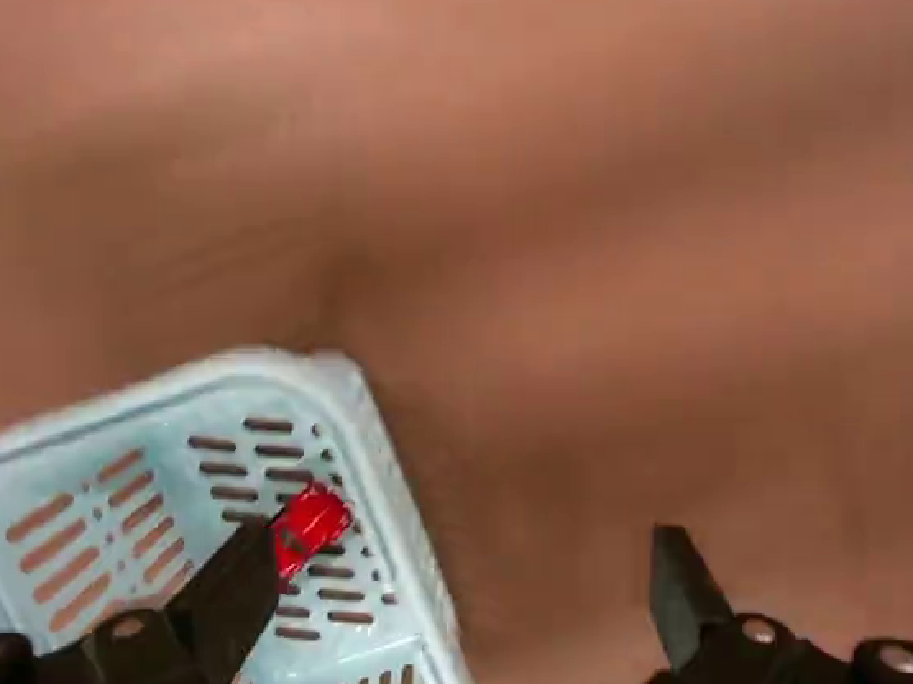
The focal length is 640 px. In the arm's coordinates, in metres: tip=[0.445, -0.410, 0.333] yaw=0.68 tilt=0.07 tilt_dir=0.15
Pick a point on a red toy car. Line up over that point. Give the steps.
Red toy car: at (314, 519)
Going straight down, the gripper lands at: (473, 325)
Offset right in the image ~ -0.121 m
Offset up in the image ~ -0.141 m
Image right, in the arm's axes = (cos(yaw), sin(yaw)) = (cos(0.68), sin(0.68)) = (0.778, 0.629)
Image up, in the arm's axes = (-sin(yaw), cos(yaw)) = (-0.629, 0.778)
Move = offset right * image right + offset up * image up = -0.121 * (0.778, 0.629) + (-0.141) * (-0.629, 0.778) = (-0.005, -0.186) m
New position = tip + move = (0.445, -0.410) + (-0.005, -0.186) = (0.440, -0.596) m
Distance to move = sqrt((-0.005)**2 + (-0.186)**2) = 0.186 m
Lined up to begin with (within 0.02 m)? 0.186 >= 0.02, so no
